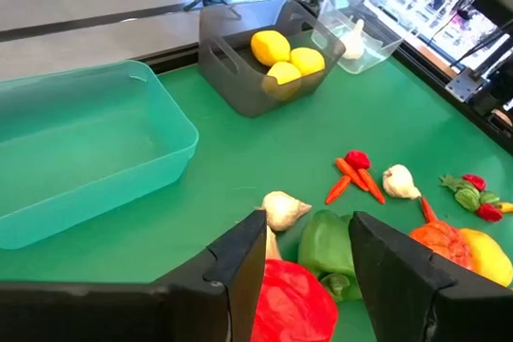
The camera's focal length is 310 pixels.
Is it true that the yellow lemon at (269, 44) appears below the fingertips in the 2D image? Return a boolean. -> false
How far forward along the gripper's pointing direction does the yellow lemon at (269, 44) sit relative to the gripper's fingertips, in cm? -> 41.6 cm
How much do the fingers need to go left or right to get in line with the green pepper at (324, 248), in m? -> right by 0.035 m
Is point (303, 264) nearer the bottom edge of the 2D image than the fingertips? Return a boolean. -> true
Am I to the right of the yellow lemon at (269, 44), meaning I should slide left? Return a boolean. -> true
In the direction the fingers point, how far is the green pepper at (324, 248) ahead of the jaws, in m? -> 0.142 m
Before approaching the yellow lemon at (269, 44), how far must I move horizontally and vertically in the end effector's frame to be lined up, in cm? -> left by 1.8 cm, up by 8.2 cm
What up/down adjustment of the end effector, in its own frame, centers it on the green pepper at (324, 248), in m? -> down by 0.103 m
